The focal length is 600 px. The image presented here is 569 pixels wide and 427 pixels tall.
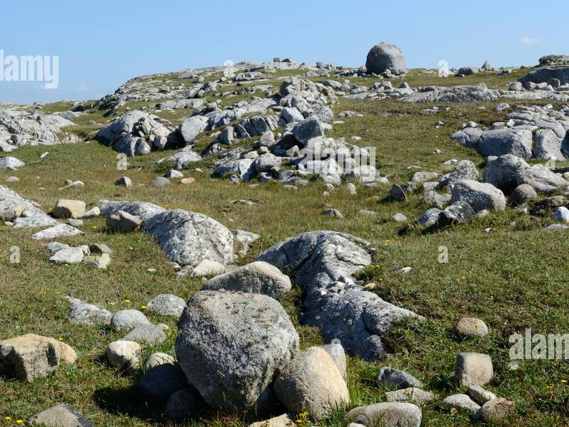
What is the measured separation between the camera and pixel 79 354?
1210cm

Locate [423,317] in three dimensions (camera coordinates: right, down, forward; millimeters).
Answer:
(3181, 2367, 13433)

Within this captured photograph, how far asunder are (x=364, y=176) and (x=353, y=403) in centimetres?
2427

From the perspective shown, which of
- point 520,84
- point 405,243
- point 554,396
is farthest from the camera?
point 520,84

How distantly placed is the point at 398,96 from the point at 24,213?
46.1 m

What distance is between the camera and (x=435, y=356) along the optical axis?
12.0m

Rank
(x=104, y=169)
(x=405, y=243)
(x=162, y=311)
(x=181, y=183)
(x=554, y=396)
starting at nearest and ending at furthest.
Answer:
(x=554, y=396)
(x=162, y=311)
(x=405, y=243)
(x=181, y=183)
(x=104, y=169)

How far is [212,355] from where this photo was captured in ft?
32.4

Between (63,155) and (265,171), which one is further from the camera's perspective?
(63,155)

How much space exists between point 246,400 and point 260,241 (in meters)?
12.3

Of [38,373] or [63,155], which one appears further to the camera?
[63,155]

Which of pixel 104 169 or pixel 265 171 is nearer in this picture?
pixel 265 171

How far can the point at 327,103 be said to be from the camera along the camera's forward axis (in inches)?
2276

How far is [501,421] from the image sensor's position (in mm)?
9493

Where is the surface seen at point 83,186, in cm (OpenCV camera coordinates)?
(-1082, -152, 3341)

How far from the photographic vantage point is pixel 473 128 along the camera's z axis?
4121 centimetres

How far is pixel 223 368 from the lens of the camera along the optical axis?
9.75 meters

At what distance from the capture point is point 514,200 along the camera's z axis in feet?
77.1

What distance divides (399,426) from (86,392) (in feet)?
17.8

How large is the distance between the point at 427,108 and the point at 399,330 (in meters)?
40.4

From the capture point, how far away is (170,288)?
55.0ft

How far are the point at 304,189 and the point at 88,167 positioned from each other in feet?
64.7

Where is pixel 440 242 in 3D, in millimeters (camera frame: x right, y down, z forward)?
(5057, 937, 19006)
